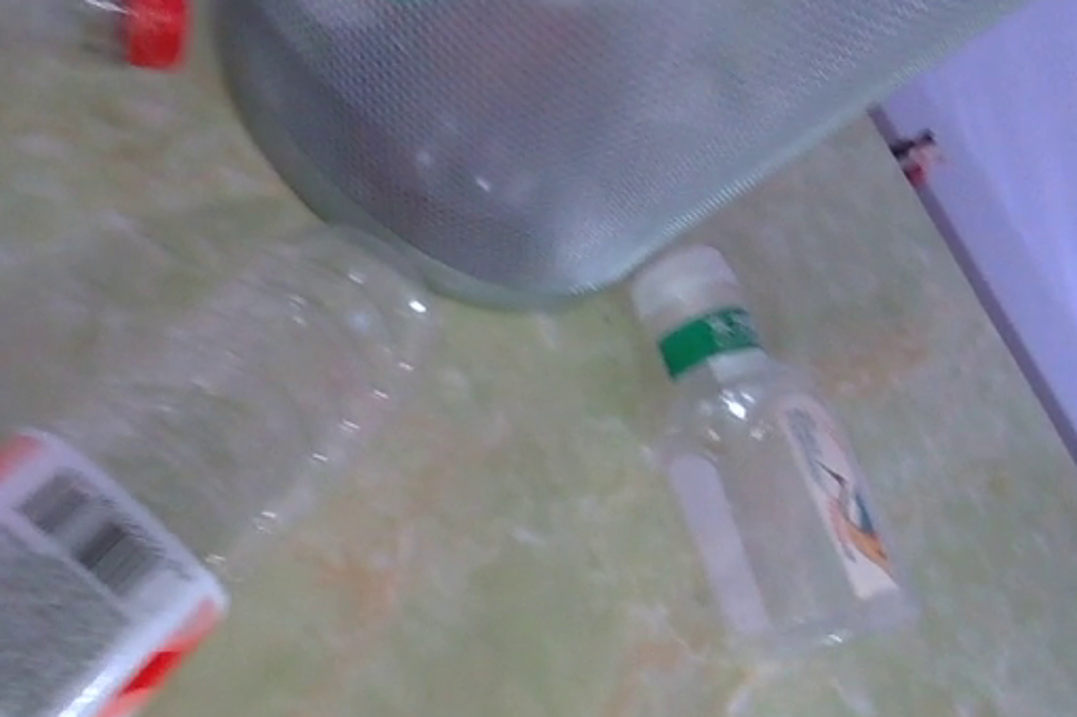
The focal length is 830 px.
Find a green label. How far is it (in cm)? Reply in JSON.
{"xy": [726, 330], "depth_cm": 32.7}
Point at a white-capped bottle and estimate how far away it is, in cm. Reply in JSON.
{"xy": [787, 528], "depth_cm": 30.6}
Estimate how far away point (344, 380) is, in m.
0.213
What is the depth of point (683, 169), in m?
0.260
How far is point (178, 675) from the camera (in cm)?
22.3
